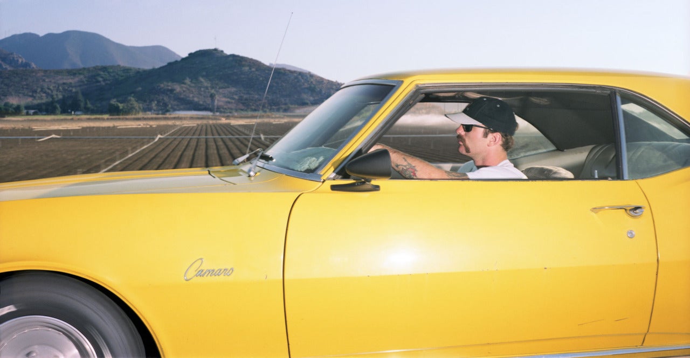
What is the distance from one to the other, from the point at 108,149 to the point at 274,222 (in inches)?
1674

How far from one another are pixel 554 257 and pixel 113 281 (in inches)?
67.0

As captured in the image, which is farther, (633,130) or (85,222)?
(633,130)

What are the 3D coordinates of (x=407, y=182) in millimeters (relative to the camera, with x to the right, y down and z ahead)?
(263, 16, 2275)

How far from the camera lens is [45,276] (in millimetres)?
2002

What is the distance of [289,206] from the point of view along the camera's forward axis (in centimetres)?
215

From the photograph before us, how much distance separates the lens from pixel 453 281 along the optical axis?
6.89 ft

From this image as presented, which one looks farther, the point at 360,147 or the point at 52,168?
the point at 52,168

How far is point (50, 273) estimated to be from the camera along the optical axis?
2.01 m

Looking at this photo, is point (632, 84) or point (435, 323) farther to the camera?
point (632, 84)

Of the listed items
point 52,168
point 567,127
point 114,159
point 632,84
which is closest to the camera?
point 632,84

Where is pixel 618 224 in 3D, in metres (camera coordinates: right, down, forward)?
(1.14, 0.19, 2.24)

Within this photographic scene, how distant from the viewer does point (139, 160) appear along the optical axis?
31484 millimetres

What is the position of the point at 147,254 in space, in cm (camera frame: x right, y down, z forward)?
(-74, 29, 202)

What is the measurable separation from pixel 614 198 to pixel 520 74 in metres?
0.69

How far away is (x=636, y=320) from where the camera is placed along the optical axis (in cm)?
222

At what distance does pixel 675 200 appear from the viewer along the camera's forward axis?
2320mm

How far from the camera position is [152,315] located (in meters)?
2.02

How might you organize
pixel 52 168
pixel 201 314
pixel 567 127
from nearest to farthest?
1. pixel 201 314
2. pixel 567 127
3. pixel 52 168

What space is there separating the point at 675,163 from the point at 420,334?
1454mm

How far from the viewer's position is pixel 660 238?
223cm

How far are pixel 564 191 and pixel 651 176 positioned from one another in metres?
0.45

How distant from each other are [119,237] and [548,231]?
1.69 meters
